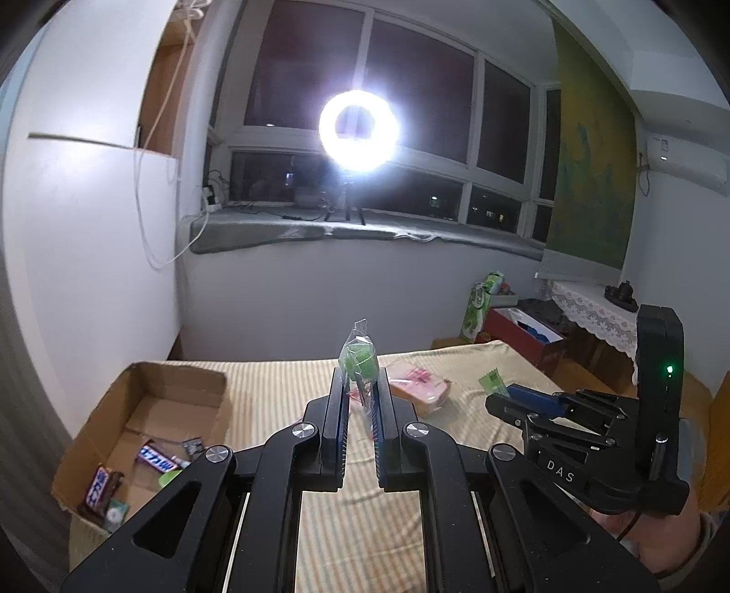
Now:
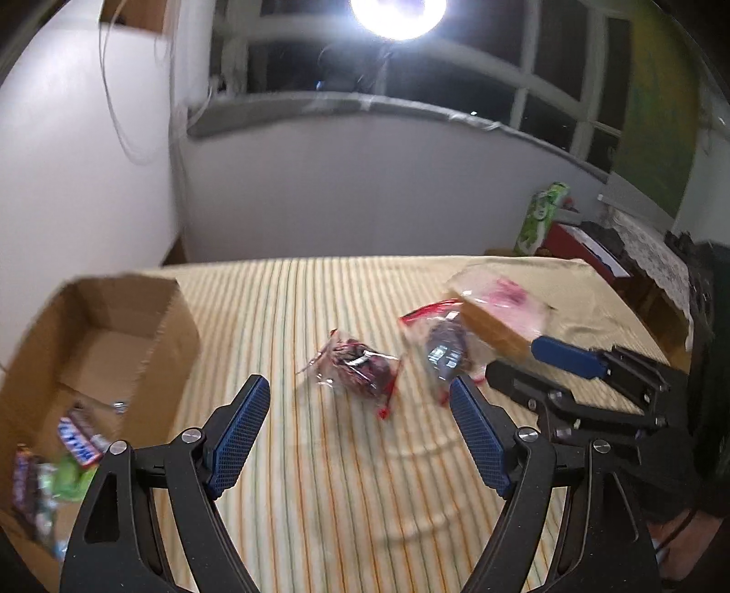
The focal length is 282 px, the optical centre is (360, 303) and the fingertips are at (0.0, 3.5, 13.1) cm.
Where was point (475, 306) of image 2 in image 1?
[394, 387]
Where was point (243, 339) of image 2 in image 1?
[260, 409]
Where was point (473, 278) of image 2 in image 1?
[394, 369]
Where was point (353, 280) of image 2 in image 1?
[325, 374]
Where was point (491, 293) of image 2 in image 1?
[406, 377]
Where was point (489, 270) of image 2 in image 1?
[409, 362]
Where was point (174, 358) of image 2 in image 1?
[226, 417]
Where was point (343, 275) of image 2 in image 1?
[318, 371]
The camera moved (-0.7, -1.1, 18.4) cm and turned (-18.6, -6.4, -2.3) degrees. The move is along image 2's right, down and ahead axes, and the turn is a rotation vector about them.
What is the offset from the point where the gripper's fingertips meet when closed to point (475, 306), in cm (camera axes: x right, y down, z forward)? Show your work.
Match in image 1: (394, 387)
Lens distortion: too large to triangulate
Depth by eye ≈ 23.7 cm
Right of the camera ≈ 10.3 cm
Down from the camera ≈ 0.3 cm
Offset = (right, down, depth) − fingertips = (10.3, 0.3, 23.7) − (0.0, 3.5, 13.1) = (10.3, -3.2, 10.6) cm
Would closing now pinch that exact spot? no
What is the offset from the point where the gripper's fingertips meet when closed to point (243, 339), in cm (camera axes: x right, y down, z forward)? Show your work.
Match in image 1: (260, 409)
Lens distortion: too large to triangulate
Depth by eye ≈ 22.1 cm
Right of the camera ≈ -9.8 cm
Down from the camera ≈ 3.0 cm
Offset = (right, down, depth) − fingertips = (-9.8, 3.0, 22.1) − (0.0, 3.5, 13.1) = (-9.8, -0.5, 9.0) cm
Would closing now pinch that exact spot? no
